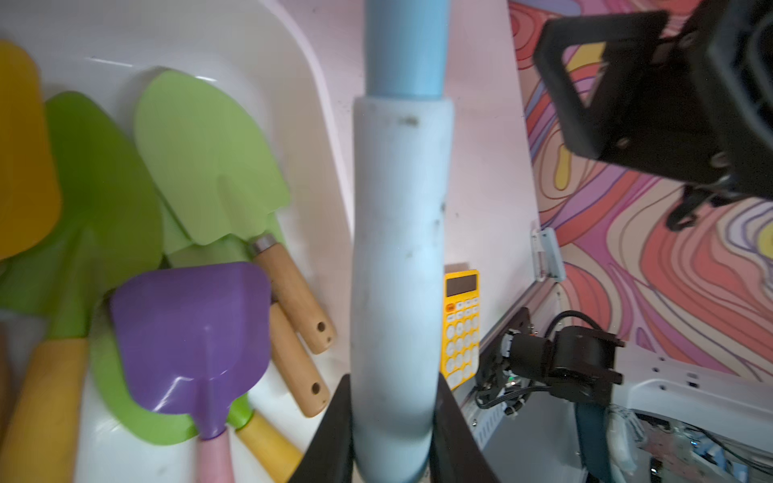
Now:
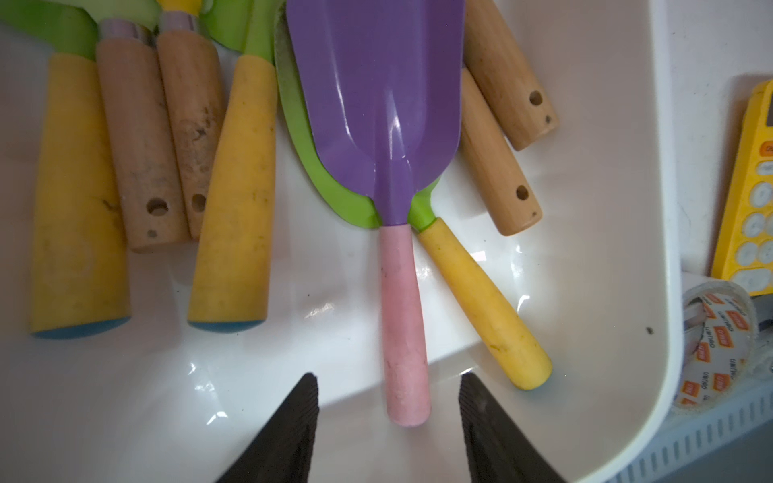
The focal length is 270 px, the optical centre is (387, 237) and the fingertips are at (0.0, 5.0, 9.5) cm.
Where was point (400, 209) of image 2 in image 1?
[218, 422]
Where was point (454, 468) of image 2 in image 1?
out of view
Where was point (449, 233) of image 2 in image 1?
[263, 425]
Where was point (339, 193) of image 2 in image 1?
[155, 422]
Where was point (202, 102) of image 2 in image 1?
out of view
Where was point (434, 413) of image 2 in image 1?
out of view
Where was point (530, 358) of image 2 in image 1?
out of view
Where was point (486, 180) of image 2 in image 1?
[290, 381]
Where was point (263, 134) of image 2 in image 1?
[68, 424]
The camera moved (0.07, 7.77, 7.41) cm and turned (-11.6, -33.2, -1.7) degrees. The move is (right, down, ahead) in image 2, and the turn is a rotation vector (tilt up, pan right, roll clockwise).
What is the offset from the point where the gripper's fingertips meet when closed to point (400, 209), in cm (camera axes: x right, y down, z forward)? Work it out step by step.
Match in image 1: (218, 422)
Lens distortion: small, but non-square pixels can throw off triangulation
Depth ≈ 13.6 cm
Right of the camera = (x - centre x) × depth / focal length = (400 - 387) × 13.6 / 270 = 0.7 cm
Down from the camera = (y - centre y) × depth / focal length = (209 - 237) × 13.6 / 270 = -1.4 cm
From the fingertips = (right, down, depth) - fingertips = (0.7, -1.4, 13.6) - (0.0, 5.0, 9.5) = (0.7, -6.4, 4.1) cm
Between the fingers? no
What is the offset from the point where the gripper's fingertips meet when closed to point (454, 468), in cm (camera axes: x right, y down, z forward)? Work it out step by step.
Match in image 1: out of view, so can't triangulate
Depth ≈ 13.3 cm
Right of the camera ≈ 3.3 cm
Down from the camera ≈ 10.7 cm
From the fingertips = (right, down, depth) - fingertips = (3.3, 10.7, 13.3) - (0.0, 5.0, 9.5) = (3.3, 5.7, 3.8) cm
Between the fingers? no
